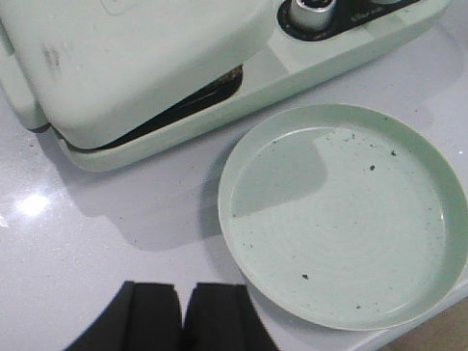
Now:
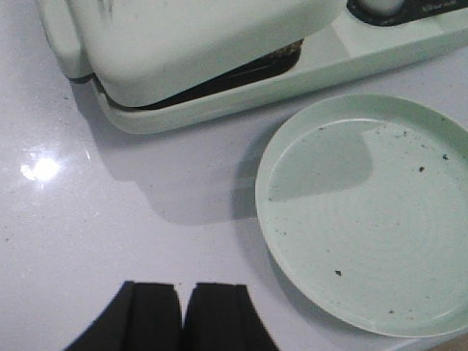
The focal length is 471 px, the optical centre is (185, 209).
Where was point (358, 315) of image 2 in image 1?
[329, 314]
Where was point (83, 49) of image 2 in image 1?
[37, 102]
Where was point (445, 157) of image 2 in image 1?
[393, 153]
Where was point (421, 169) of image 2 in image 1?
[372, 167]
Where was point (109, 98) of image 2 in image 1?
[68, 143]
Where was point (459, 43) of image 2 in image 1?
[391, 47]
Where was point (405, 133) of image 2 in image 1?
[354, 136]
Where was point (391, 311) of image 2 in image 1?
[358, 307]
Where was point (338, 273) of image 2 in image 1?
[305, 277]
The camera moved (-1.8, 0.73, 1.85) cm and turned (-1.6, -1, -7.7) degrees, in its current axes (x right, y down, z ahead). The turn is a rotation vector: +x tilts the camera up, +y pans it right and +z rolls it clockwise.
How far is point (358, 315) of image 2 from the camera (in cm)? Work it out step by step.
Match in image 1: (329, 314)
Lens distortion: small
Without the rotation = (329, 314) rotated by (1.6, 1, 7.7) degrees = (323, 320)
Disparity in x = 323 - 358 = -35 px
Pixels from centre = 323 - 185 = 138 px
Depth = (focal length * move right - pixels from centre * move ahead) / disparity = (471 * (-1.8) - 138 * 1.85) / (-35) = (-847.8 - 255.3) / (-35) = -1103.1 / (-35) = 31.5 cm
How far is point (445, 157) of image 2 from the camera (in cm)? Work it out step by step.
Match in image 1: (393, 153)
Lens distortion: small
Without the rotation = (393, 153) rotated by (1.6, 1, 7.7) degrees = (410, 168)
Disparity in x = 410 - 445 = -35 px
Pixels from centre = 410 - 185 = 225 px
Depth = (focal length * move right - pixels from centre * move ahead) / disparity = (471 * (-1.8) - 225 * 1.85) / (-35) = (-847.8 - 416.25) / (-35) = -1264.05 / (-35) = 36.1 cm
